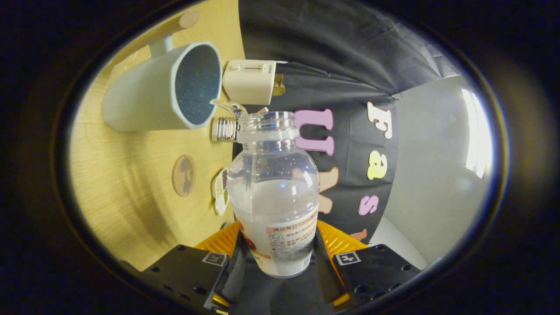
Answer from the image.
From this vantage point, how far off is the spot at (335, 213)? (in cm)

91.8 cm, roughly.

distance from camera to the spot at (275, 171)? (in cm)

Looks like 8.4 cm.

what is distance of the spot at (327, 229) to the camera
(in cm)

Roughly 11.2 cm.

the depth at the spot at (363, 140)? (in cm)

Around 90.6 cm.

More than 20 cm between the camera and the spot at (224, 76)? Answer yes or no.

yes

what's the real distance the spot at (274, 154) to the spot at (335, 213)
(in cm)

My estimate is 100.7 cm.

Quick one: depth of the spot at (274, 154)? (in cm)

Estimated at 8.7 cm.

From where this photo was taken, how far away is the spot at (339, 157)? (in cm)

Maybe 87.3 cm.

